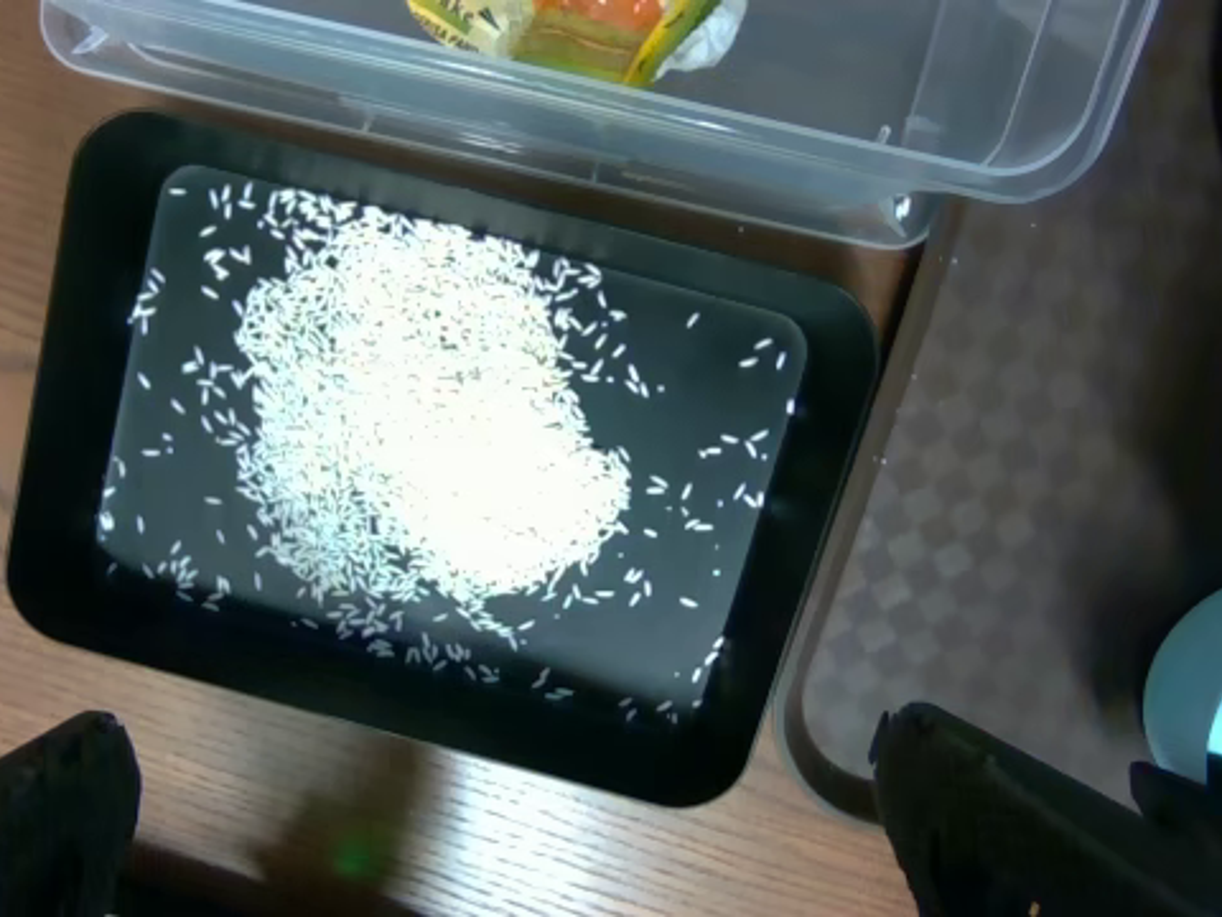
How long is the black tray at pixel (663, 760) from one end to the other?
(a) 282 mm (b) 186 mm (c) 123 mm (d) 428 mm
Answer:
a
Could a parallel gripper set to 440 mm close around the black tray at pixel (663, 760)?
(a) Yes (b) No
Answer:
a
